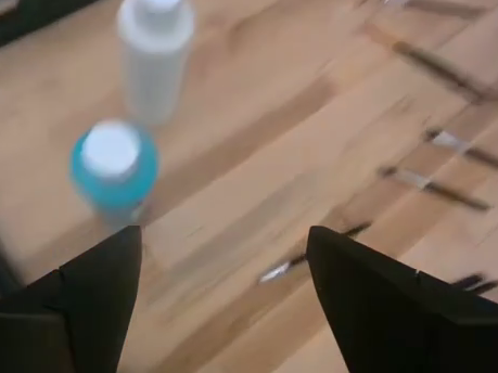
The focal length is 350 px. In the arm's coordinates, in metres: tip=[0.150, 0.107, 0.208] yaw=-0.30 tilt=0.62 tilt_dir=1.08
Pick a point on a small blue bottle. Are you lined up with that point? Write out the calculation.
Small blue bottle: at (114, 166)
Going straight down, the gripper lands at: (180, 263)
Offset right in the image ≈ -0.044 m
Offset up in the image ≈ 0.042 m
Image right, in the arm's axes = (cos(yaw), sin(yaw)) = (cos(-0.30), sin(-0.30)) = (0.955, -0.296)
Image up, in the arm's axes = (-sin(yaw), cos(yaw)) = (0.296, 0.955)
Move = offset right · image right + offset up · image up = -0.044 · (0.955, -0.296) + 0.042 · (0.296, 0.955) = (-0.030, 0.053) m
New position = tip + move = (0.150, 0.107) + (-0.030, 0.053) = (0.120, 0.160) m
Length of the move = √((-0.030)² + 0.053²) = 0.061 m
Lined up (within 0.02 m)? 0.061 ≥ 0.02, so no
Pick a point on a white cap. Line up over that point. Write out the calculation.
White cap: at (112, 144)
Going straight down, the gripper lands at: (180, 263)
Offset right in the image ≈ -0.045 m
Offset up in the image ≈ 0.052 m
Image right, in the arm's axes = (cos(yaw), sin(yaw)) = (cos(-0.30), sin(-0.30)) = (0.955, -0.296)
Image up, in the arm's axes = (-sin(yaw), cos(yaw)) = (0.296, 0.955)
Move = offset right · image right + offset up · image up = -0.045 · (0.955, -0.296) + 0.052 · (0.296, 0.955) = (-0.028, 0.063) m
New position = tip + move = (0.150, 0.107) + (-0.028, 0.063) = (0.122, 0.170) m
Length of the move = √((-0.028)² + 0.063²) = 0.069 m
Lined up already (within 0.02 m)? 0.069 ≥ 0.02, so no
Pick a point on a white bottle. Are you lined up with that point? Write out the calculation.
White bottle: at (155, 14)
Going straight down, the gripper lands at: (180, 263)
Offset right in the image ≈ -0.027 m
Offset up in the image ≈ 0.135 m
Image right, in the arm's axes = (cos(yaw), sin(yaw)) = (cos(-0.30), sin(-0.30)) = (0.955, -0.296)
Image up, in the arm's axes = (-sin(yaw), cos(yaw)) = (0.296, 0.955)
Move = offset right · image right + offset up · image up = -0.027 · (0.955, -0.296) + 0.135 · (0.296, 0.955) = (0.014, 0.137) m
New position = tip + move = (0.150, 0.107) + (0.014, 0.137) = (0.164, 0.244) m
Length of the move = √(0.014² + 0.137²) = 0.138 m
Lined up (within 0.02 m)? 0.138 ≥ 0.02, so no
